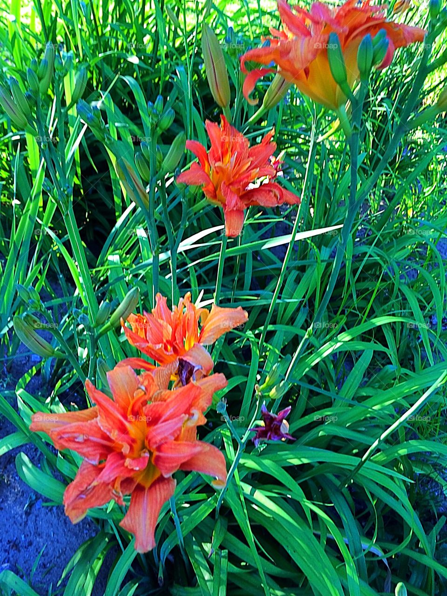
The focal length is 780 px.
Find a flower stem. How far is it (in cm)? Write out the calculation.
Position in the image: (220, 269)
Endpoints: (216, 304), (224, 232)
Apparent size = sqrt((224 - 216)^2 + (304 - 232)^2) = 72 px
Real size ≈ 6.4 cm
Depth = focal length * real size / apparent size = 780 * 6.4 / 72 = 69.3 cm
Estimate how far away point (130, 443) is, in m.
0.536
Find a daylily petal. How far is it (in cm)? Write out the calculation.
Position in the image: (146, 511)
Endpoints: (135, 549), (160, 477)
Apparent size = sqrt((160 - 135)^2 + (549 - 477)^2) = 76 px
Real size ≈ 5.1 cm
Depth = focal length * real size / apparent size = 780 * 5.1 / 76 = 52.3 cm
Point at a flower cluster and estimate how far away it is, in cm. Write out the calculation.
Position in the image: (146, 417)
Endpoints: (77, 521), (202, 308)
Apparent size = sqrt((202 - 77)^2 + (521 - 308)^2) = 247 px
Real size ≈ 17.1 cm
Depth = focal length * real size / apparent size = 780 * 17.1 / 247 = 54.0 cm
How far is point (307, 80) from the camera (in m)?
0.590
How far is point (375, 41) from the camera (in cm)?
55.5
